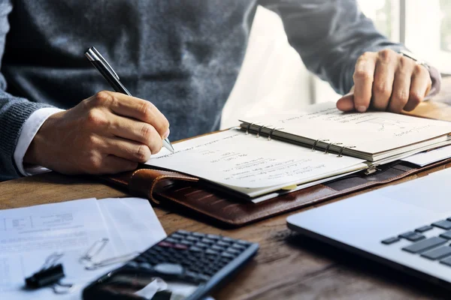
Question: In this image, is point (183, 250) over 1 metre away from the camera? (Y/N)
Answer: N

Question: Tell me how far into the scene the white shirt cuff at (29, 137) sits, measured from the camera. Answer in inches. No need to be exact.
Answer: 32 inches

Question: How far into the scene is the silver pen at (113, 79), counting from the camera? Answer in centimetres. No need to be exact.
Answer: 81 centimetres

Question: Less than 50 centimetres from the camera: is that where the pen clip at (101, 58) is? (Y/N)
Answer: N

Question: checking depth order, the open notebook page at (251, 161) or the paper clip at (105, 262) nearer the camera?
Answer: The paper clip

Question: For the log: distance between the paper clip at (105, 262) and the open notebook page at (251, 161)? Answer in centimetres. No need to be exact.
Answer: 21 centimetres

